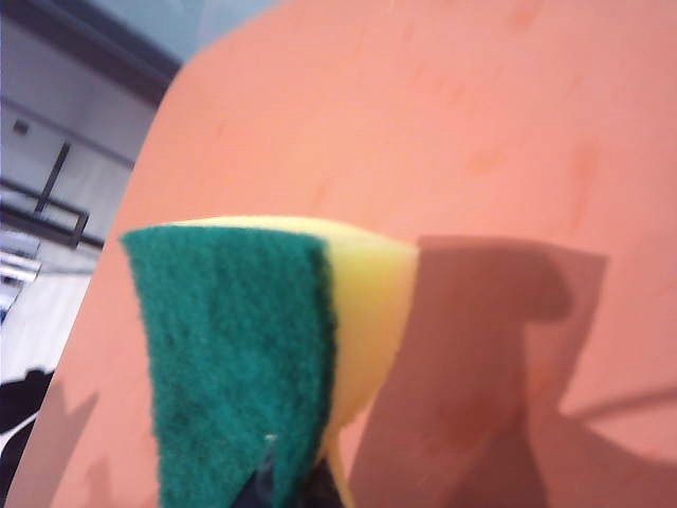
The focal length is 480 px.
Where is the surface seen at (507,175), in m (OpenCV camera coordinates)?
(0.063, -0.030, 0.187)

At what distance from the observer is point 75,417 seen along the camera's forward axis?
1.162 ft

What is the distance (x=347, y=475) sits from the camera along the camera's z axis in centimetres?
18.1

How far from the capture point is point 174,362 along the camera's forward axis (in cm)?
11.4

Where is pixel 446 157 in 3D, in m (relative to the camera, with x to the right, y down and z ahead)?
(0.045, -0.042, 0.212)

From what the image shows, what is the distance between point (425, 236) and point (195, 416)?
12.1 cm

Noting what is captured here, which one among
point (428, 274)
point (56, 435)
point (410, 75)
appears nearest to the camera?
point (428, 274)

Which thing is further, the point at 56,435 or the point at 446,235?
the point at 56,435

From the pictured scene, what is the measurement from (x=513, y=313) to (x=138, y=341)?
266 mm

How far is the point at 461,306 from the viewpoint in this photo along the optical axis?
17.8 centimetres

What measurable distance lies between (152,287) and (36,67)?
595 mm

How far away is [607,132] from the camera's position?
167mm

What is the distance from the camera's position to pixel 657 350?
0.433ft

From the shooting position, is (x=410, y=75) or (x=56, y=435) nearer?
(x=410, y=75)

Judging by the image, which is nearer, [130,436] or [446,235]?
[446,235]

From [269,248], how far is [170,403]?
0.049 metres

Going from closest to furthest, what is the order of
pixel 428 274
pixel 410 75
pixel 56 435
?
pixel 428 274
pixel 410 75
pixel 56 435

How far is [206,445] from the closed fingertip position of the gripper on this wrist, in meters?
0.031

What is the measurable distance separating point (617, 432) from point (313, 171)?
195 millimetres

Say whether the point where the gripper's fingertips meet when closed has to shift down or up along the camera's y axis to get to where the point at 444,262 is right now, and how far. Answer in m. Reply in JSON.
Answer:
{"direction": "up", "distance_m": 0.033}

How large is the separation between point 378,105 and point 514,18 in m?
0.076

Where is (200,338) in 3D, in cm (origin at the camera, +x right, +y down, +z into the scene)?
(-3.3, 1.9, 10.9)

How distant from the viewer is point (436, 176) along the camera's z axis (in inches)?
8.34

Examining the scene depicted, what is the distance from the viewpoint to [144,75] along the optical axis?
1.968ft

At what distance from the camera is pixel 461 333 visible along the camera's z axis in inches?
6.83

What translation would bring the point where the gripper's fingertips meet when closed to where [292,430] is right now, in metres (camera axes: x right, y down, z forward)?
(-0.001, -0.004, -0.006)

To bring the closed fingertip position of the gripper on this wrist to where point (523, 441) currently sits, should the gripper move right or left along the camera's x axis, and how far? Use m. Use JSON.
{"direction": "right", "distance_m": 0.063}
